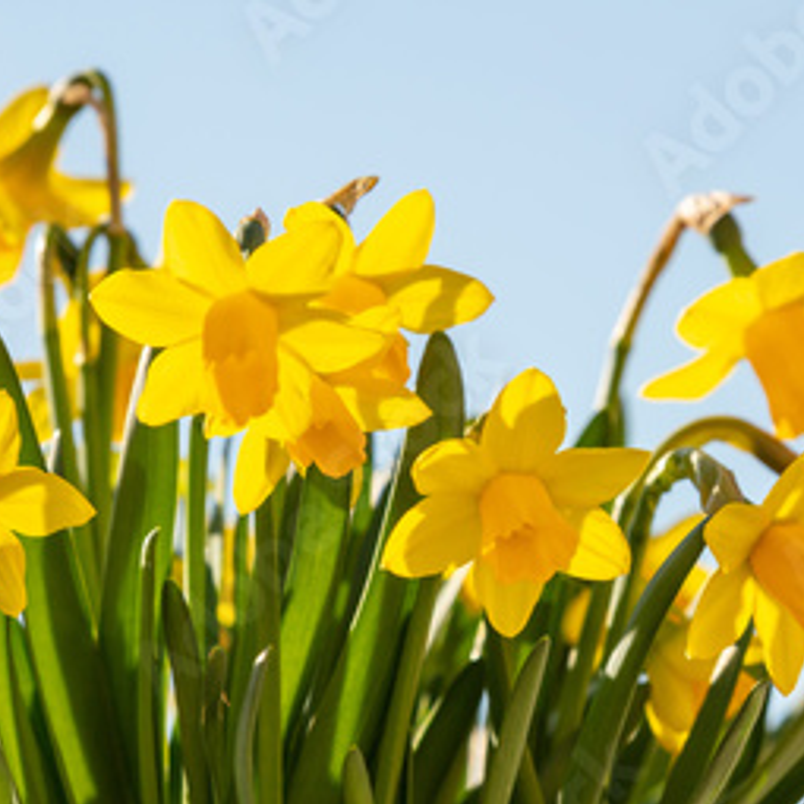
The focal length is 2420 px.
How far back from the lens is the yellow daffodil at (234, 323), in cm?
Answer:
41.2 centimeters.
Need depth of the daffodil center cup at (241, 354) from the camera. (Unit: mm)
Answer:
410 millimeters.
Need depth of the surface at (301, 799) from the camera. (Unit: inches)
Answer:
18.2 inches.
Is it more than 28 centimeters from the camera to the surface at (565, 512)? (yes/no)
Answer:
Yes.
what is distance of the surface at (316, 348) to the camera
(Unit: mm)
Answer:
412 millimeters.
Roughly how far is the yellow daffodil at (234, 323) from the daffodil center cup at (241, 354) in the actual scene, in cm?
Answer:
0.6 centimeters.
